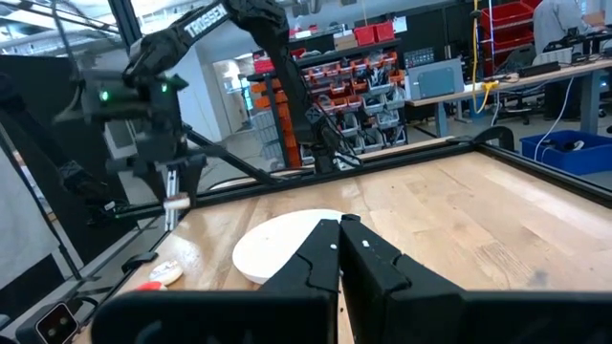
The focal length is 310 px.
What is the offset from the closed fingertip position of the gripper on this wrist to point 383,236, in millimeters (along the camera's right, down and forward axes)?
(102, 75, 347)

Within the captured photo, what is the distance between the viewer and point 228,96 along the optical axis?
4.455m

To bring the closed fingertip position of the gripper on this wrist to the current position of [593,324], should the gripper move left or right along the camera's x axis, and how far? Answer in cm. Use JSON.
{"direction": "right", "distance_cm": 2.3}

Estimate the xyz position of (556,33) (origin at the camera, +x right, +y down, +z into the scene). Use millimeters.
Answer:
(2169, -1214, 2673)

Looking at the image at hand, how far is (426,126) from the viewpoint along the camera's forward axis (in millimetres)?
3500

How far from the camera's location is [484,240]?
0.397 meters

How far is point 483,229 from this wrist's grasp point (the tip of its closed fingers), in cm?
39.1

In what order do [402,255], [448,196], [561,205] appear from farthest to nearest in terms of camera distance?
[448,196] > [561,205] > [402,255]

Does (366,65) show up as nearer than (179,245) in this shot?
No

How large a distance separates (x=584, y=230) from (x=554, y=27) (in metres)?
3.230

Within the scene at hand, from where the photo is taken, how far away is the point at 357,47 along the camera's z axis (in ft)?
6.817

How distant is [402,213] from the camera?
1.682ft

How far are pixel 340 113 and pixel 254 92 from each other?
29.23 inches

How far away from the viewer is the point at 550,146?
90.44 inches

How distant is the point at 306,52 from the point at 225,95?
2398mm

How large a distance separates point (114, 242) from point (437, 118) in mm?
2857

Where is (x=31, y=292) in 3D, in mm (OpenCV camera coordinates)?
(-1779, 772, 1973)

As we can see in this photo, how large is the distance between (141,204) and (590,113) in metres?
3.237

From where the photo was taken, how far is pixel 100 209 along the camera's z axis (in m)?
0.753

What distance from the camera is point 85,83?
40.7 centimetres

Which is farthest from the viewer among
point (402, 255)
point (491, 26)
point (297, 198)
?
point (491, 26)

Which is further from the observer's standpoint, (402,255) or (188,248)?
(188,248)

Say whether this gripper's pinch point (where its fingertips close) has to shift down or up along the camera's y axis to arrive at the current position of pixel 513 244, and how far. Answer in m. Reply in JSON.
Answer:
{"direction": "down", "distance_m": 0.069}

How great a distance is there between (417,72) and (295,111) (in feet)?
5.520

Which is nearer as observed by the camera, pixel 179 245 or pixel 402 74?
pixel 179 245

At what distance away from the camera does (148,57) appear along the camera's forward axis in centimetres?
44.6

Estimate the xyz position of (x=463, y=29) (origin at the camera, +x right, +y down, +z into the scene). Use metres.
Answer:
(1.859, -1.717, 3.661)
